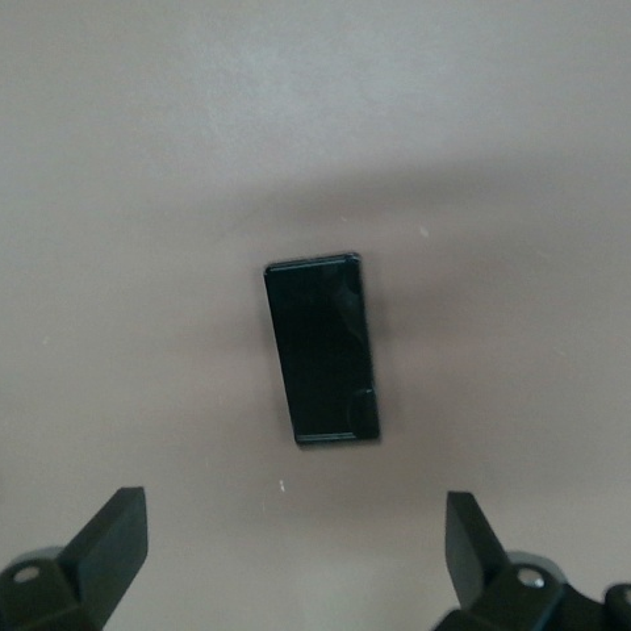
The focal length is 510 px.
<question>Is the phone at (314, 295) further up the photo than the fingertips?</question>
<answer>Yes</answer>
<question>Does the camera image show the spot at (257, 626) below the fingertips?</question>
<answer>Yes</answer>
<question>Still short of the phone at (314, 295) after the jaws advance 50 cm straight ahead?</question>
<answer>No</answer>
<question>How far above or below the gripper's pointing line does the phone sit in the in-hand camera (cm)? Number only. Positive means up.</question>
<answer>+5.1</answer>
